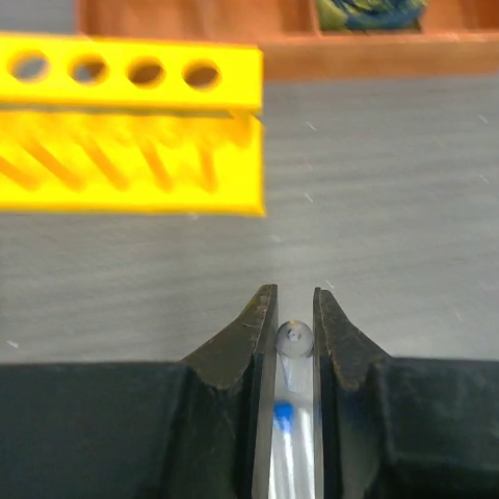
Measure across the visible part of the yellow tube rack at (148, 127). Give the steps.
True span ~ 11.4 cm
Edges: (112, 210), (115, 39)
Span in pixels = sqrt((115 - 112)**2 + (210 - 39)**2) = 171 px
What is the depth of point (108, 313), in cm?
28.7
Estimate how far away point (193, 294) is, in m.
0.296
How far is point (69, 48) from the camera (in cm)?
23.1
